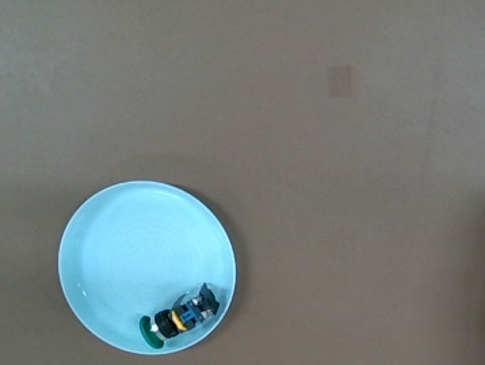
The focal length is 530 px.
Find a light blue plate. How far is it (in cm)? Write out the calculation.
Location: (142, 242)
Edge pixels: (58, 267), (235, 267)
Span in the image = 235 - 58 = 177 px
True span ≈ 18.4 cm
Distance = focal length * true span / span in the image = 530 * 18.4 / 177 = 55.1 cm
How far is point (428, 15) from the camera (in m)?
0.505
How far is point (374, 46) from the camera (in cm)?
51.1
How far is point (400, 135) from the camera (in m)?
0.526
